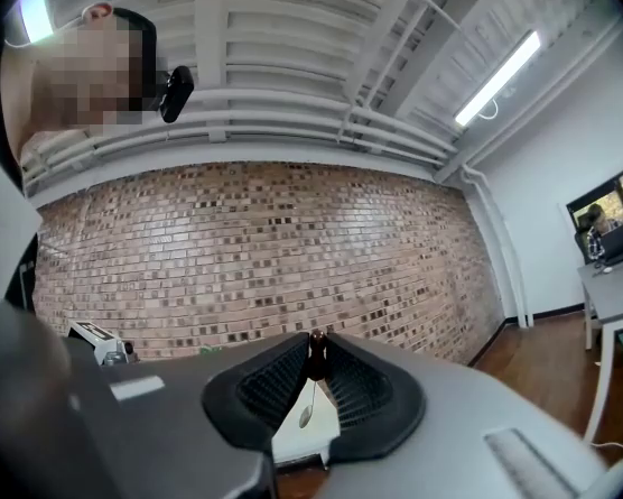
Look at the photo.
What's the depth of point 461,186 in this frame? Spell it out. Two hundred seventeen centimetres.
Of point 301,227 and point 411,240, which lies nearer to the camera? Point 301,227.
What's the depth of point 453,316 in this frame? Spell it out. One hundred twenty-eight centimetres.
